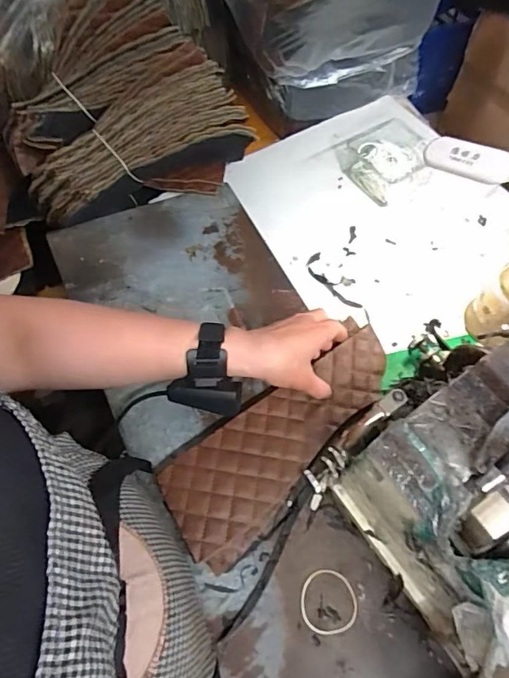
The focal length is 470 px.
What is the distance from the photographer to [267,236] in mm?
615

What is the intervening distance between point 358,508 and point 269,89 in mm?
585

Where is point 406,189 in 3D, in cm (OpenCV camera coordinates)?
(21.4, -21.1, 64.7)

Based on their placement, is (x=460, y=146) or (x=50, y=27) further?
(x=50, y=27)

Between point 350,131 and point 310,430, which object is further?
point 350,131

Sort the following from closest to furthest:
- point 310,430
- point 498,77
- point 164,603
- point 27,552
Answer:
point 27,552 < point 164,603 < point 310,430 < point 498,77

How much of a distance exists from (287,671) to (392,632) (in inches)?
3.77

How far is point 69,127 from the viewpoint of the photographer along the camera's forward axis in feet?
1.942

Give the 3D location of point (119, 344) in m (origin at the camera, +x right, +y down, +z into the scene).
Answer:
(-0.115, 0.004, 0.408)

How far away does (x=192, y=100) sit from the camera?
576 mm

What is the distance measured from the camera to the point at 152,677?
0.302 meters

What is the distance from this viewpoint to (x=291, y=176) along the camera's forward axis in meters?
0.667

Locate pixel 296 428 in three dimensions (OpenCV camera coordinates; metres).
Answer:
(0.043, 0.090, 0.488)

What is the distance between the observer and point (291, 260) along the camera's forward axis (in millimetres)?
605

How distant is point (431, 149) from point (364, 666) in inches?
17.21

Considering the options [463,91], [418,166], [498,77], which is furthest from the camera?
[463,91]

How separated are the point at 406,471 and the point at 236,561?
7.45 inches

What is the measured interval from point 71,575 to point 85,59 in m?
0.598

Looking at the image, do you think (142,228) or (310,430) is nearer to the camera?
(310,430)

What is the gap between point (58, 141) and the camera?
591 mm

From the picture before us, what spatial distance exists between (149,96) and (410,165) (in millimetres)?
367

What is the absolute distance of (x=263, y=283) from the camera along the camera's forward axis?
0.582 meters

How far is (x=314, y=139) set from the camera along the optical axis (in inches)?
27.91
